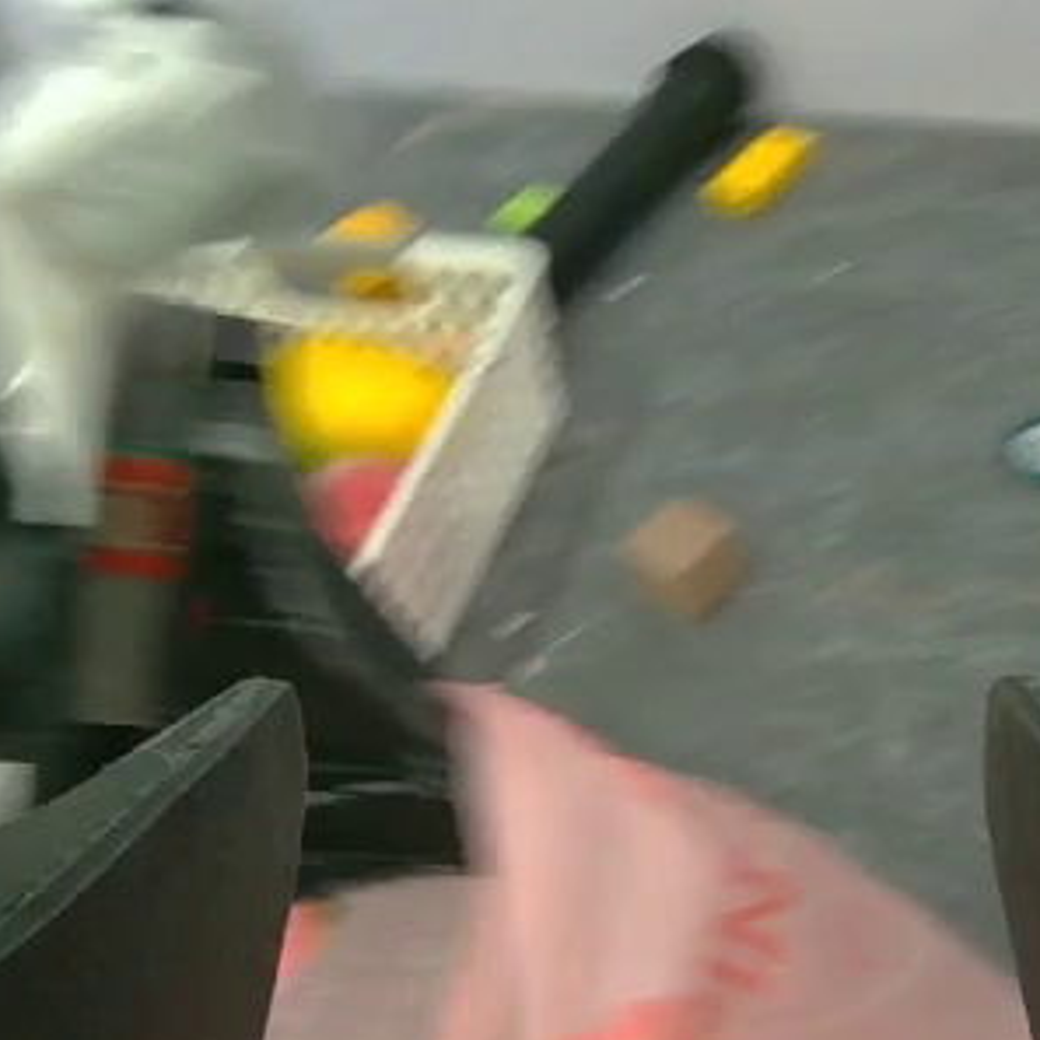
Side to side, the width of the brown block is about 4.2 cm.
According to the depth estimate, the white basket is 64.5 cm from the camera.
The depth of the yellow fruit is 63.5 cm.
